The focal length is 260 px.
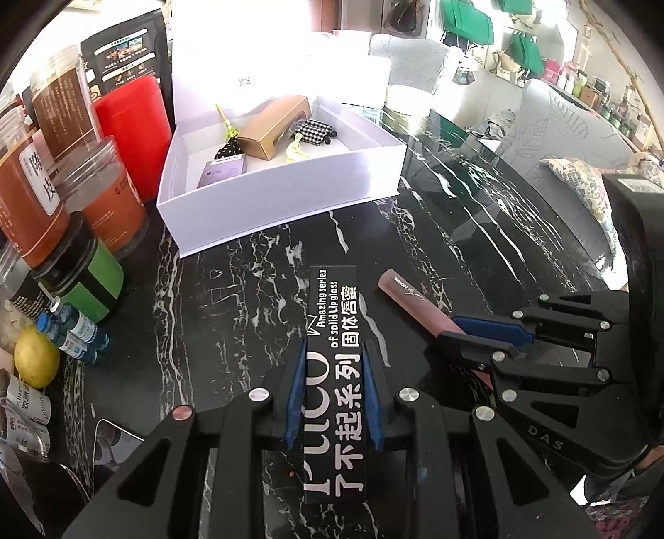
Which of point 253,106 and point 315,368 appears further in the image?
point 253,106

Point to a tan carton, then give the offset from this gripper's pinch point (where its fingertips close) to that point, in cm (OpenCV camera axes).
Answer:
[274,129], offset (-6.6, -21.3, 12.6)

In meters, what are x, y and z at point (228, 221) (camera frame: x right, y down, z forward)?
(-0.084, -0.049, 0.194)

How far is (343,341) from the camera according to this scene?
4.44 inches

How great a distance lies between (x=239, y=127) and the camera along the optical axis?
1.023ft

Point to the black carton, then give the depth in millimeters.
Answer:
(334,373), 105 millimeters

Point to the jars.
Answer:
(100, 195)

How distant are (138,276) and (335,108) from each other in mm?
316

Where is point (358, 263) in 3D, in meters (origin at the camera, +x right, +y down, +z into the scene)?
(0.021, -0.014, 0.198)

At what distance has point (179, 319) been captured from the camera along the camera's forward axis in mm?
163

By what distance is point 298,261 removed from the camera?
0.645ft

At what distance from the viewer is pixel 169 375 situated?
0.139m

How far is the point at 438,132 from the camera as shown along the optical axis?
38.3 cm

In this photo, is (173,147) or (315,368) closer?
(315,368)

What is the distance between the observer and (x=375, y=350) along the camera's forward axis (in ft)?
0.356

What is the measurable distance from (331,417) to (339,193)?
0.186 meters

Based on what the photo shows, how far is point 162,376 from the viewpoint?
0.138 metres

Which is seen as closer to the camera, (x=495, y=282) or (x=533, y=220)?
(x=495, y=282)

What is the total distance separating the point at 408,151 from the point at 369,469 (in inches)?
14.44

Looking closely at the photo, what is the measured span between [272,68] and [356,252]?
1.108ft

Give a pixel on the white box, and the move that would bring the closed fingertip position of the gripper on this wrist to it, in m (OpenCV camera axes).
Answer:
[282,199], offset (-0.040, -0.102, 0.071)
